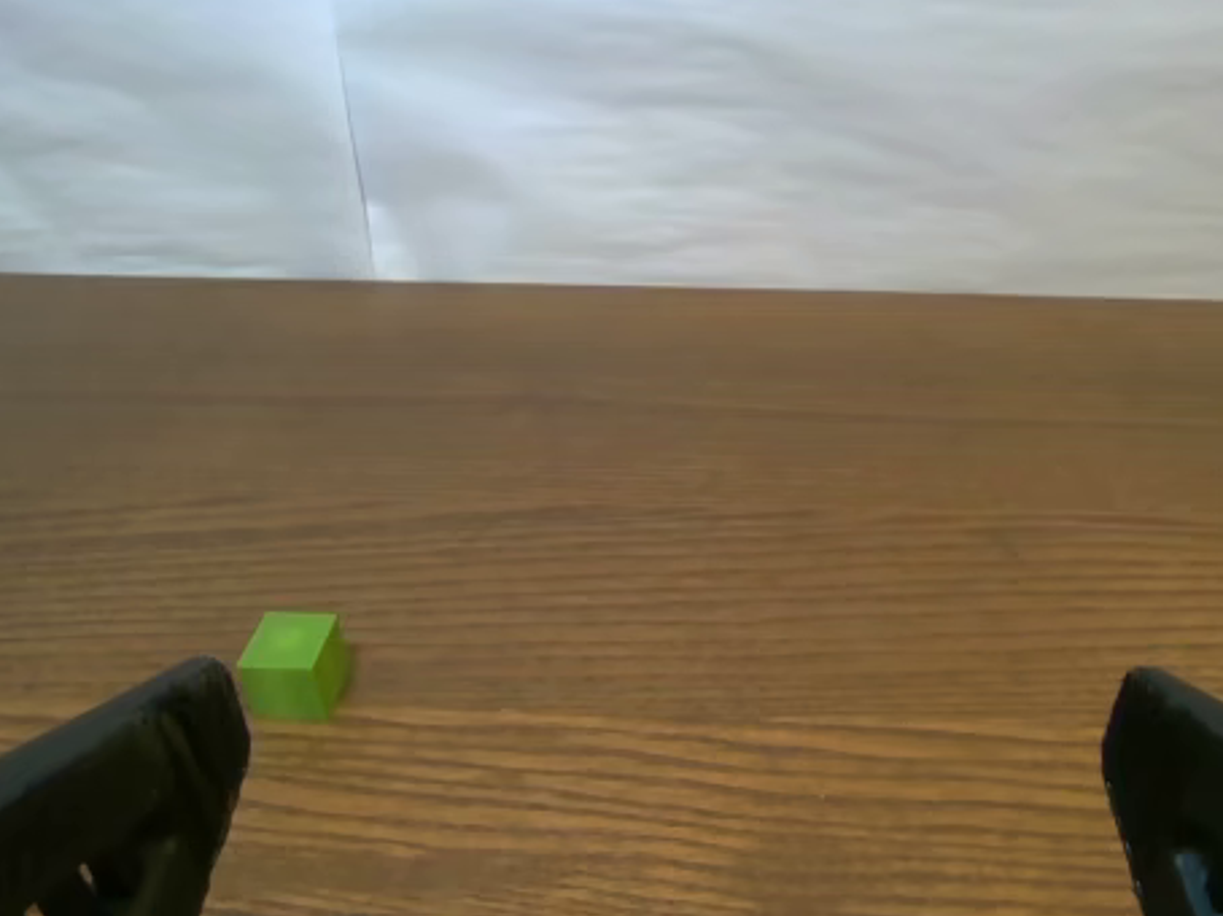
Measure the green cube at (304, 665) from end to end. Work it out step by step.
True span ≈ 3.7 cm
Opposite edges: (238, 665), (348, 665)
Span in pixels = 348 - 238 = 110 px
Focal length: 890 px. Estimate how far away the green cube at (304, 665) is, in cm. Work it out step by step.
Depth = focal length * true span / span in pixels = 890 * 3.7 / 110 = 29.9 cm
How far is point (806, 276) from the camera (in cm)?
64.1
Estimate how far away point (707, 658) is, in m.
0.34
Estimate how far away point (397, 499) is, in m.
0.42
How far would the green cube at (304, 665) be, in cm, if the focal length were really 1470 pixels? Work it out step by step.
Depth = focal length * true span / span in pixels = 1470 * 3.7 / 110 = 49.4 cm
